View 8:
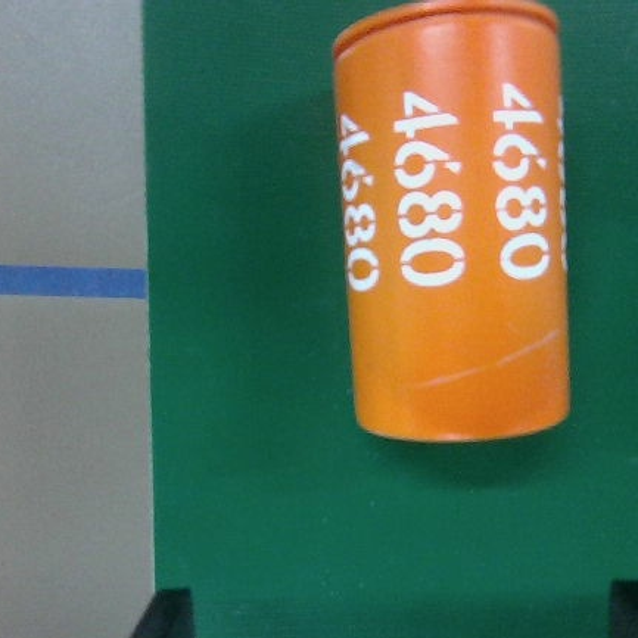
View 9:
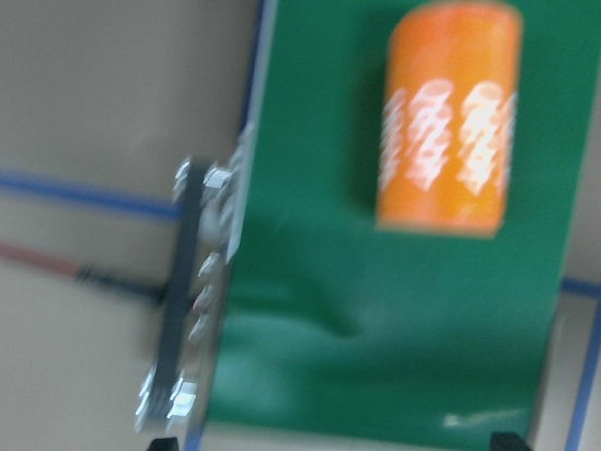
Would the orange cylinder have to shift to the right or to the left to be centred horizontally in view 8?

left

